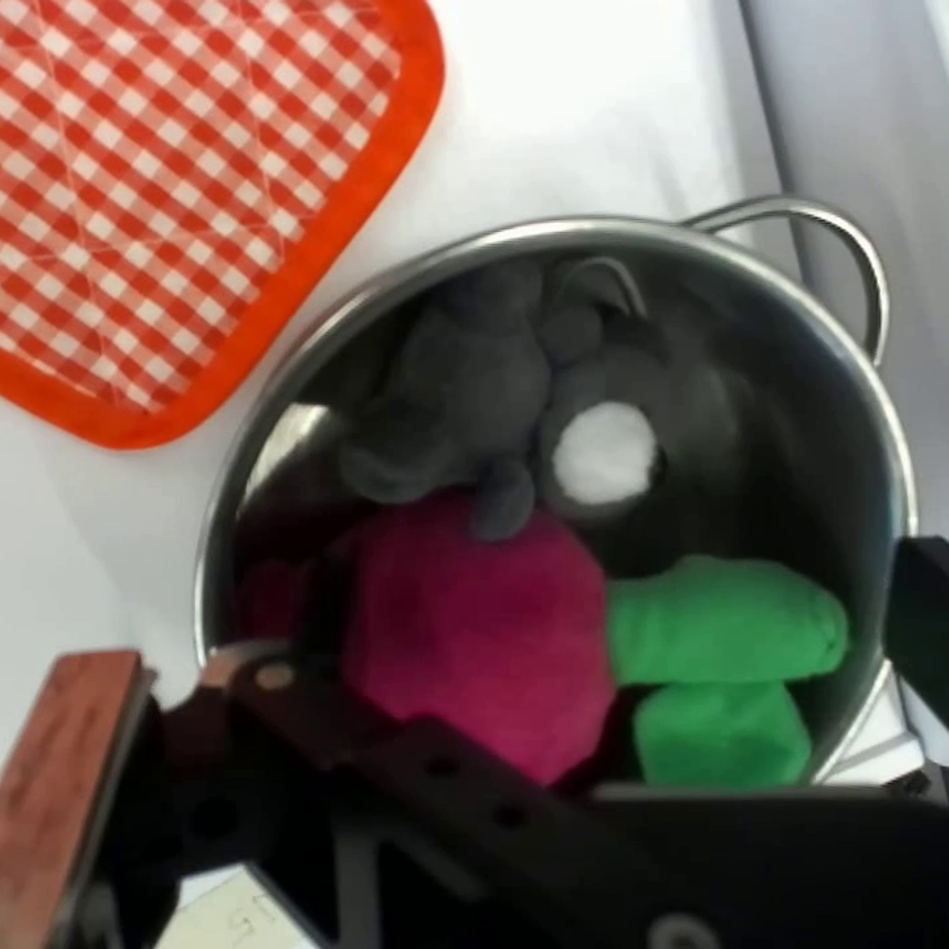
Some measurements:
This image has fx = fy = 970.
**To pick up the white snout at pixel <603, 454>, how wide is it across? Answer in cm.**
2.0 cm

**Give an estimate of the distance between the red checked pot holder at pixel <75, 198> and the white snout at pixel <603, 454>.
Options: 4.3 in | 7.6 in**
4.3 in

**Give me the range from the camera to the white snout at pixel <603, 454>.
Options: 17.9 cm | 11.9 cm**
17.9 cm

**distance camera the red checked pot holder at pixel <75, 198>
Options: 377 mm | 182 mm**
182 mm

